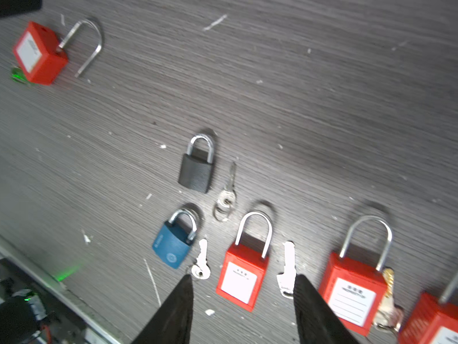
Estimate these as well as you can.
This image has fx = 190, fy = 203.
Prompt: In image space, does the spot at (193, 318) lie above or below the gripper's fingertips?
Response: Below.

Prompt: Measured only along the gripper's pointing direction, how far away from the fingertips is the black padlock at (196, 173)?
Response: 9.9 centimeters.

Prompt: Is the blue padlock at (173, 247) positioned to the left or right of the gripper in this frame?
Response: Left.

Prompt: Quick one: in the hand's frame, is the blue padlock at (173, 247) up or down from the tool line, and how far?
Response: 6.5 centimeters down.

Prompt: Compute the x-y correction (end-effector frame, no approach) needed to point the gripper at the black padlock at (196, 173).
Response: 4.4 centimeters left and 0.7 centimeters up.

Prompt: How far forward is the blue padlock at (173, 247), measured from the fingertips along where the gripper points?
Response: 8.4 centimeters.

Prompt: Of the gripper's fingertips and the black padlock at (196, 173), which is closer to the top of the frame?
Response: The black padlock at (196, 173).

